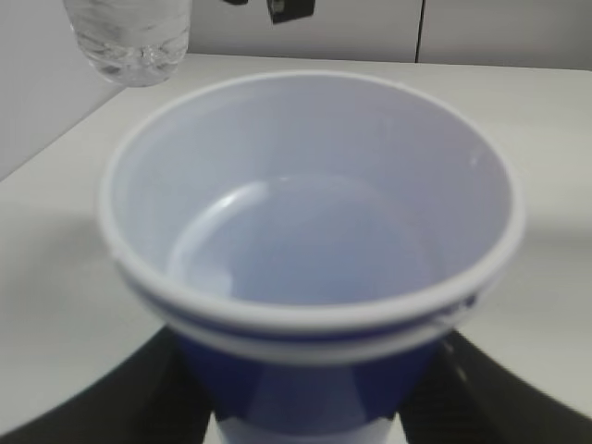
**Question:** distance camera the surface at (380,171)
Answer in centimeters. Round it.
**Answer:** The depth is 11 centimeters.

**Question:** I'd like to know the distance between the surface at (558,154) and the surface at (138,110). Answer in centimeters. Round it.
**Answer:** My estimate is 44 centimeters.

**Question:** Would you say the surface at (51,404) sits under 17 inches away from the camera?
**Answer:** Yes.

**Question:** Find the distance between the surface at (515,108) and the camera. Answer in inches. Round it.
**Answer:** Approximately 20 inches.

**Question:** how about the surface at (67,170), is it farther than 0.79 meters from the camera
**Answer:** No.

